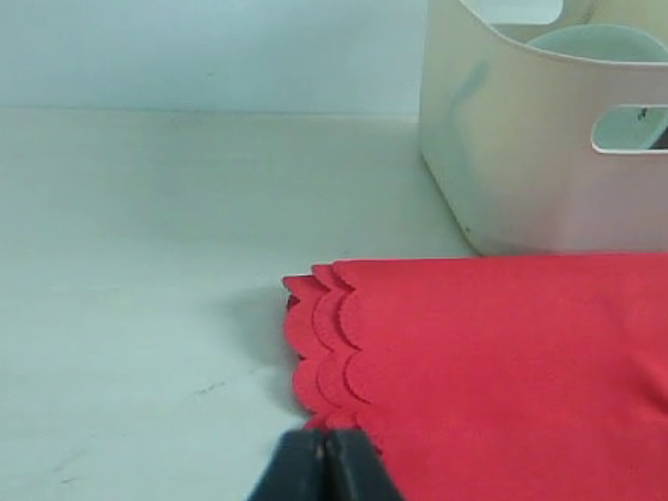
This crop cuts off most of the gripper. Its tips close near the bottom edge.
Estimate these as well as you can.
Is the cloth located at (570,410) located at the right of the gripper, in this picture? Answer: yep
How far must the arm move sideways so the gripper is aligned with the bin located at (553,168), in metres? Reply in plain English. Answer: 0.13 m to the right or so.
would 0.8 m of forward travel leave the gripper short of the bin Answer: nope
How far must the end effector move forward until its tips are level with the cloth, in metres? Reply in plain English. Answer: Looks like 0.22 m.
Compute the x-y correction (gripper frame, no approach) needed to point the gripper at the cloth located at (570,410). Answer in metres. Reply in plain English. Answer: It's 0.12 m to the right and 0.12 m down.
